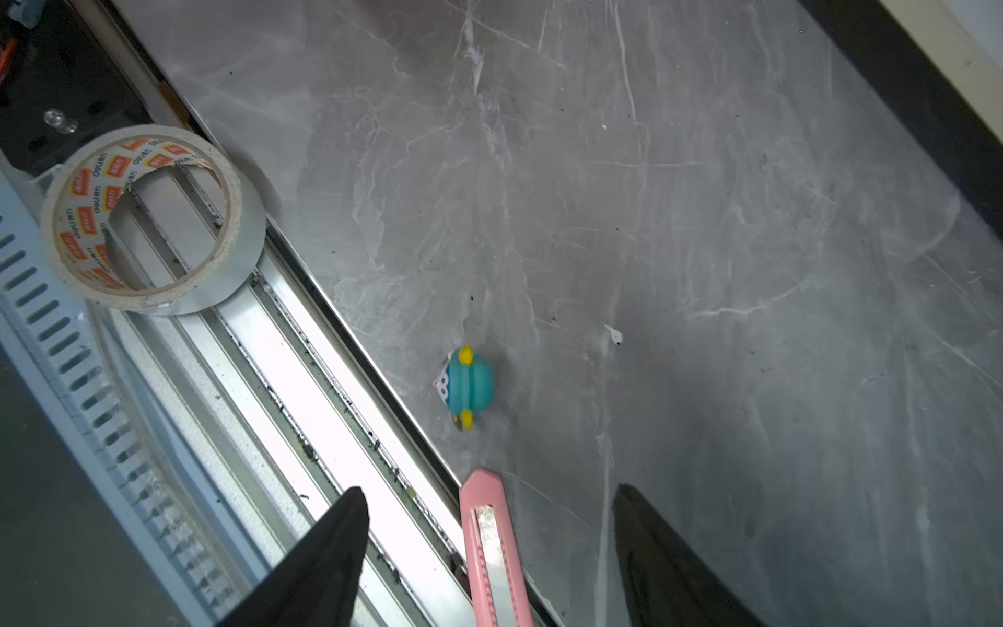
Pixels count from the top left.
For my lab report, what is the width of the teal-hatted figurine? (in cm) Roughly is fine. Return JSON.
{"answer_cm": 3}
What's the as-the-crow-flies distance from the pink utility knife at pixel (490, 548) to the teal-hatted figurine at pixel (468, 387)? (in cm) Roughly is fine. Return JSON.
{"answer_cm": 9}
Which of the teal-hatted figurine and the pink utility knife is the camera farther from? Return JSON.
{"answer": "pink utility knife"}
